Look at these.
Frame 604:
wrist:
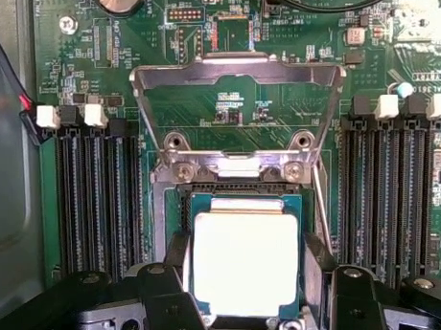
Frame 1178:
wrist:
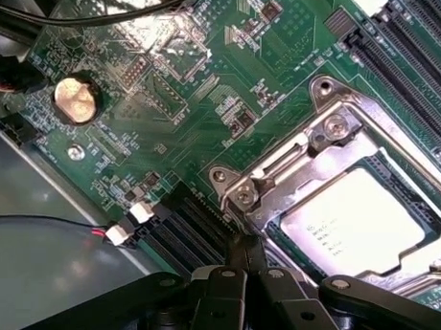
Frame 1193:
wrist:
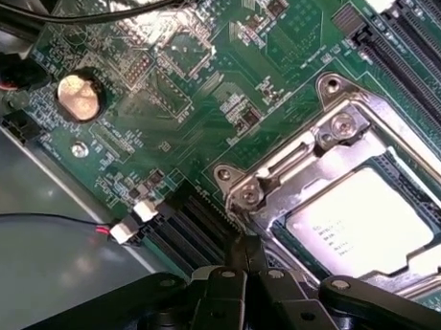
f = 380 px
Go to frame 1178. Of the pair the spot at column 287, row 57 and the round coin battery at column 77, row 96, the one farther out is the round coin battery at column 77, row 96.
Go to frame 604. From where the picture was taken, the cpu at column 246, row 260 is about 14.9 centimeters away.
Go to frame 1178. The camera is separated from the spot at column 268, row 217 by 15.7 centimeters.
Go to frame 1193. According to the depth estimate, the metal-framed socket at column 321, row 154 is 13.9 centimeters from the camera.
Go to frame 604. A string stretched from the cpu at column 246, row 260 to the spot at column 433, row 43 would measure 12.0 centimeters.
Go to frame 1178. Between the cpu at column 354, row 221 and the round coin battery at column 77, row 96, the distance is 12.5 centimeters.
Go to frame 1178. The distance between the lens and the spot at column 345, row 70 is 13.1 centimeters.
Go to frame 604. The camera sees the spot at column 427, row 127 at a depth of 15.2 centimeters.
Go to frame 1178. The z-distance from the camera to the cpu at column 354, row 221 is 14.7 centimeters.
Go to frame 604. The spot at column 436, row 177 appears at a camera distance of 16.5 centimeters.
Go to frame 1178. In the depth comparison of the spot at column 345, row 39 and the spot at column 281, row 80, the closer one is the spot at column 345, row 39.
